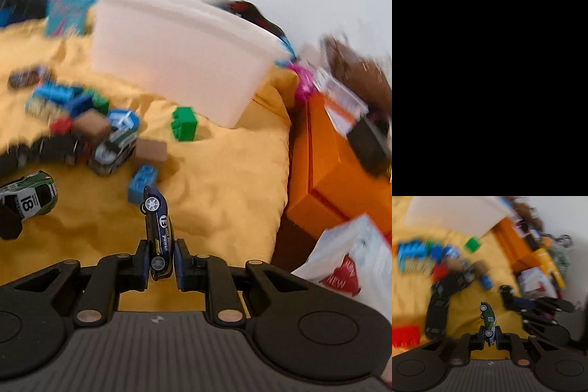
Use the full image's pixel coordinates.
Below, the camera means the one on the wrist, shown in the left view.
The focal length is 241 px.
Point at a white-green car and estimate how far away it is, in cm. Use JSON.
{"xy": [116, 147], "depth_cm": 20.5}
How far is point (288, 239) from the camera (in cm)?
23.2
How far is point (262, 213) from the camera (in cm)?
22.3
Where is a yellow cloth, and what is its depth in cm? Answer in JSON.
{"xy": [229, 182], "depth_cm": 23.7}
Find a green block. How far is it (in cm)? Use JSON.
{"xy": [184, 123], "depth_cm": 24.5}
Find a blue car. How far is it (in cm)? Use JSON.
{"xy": [158, 228], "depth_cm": 11.9}
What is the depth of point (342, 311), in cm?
5.0
